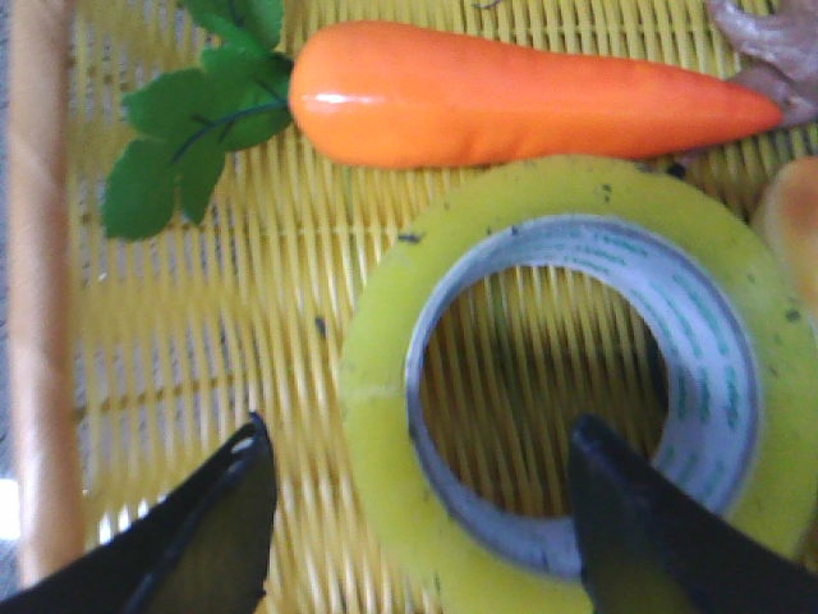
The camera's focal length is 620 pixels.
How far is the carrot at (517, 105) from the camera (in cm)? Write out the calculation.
Real span ~ 14.8 cm
Edge pixels: (290, 86), (770, 128)
Apparent span = sqrt((770 - 290)**2 + (128 - 86)**2) = 482 px
Depth = focal length * real span / apparent span = 620 * 14.8 / 482 = 19.0 cm
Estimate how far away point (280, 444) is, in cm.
19.5
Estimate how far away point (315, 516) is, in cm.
19.2
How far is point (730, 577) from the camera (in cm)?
6.7
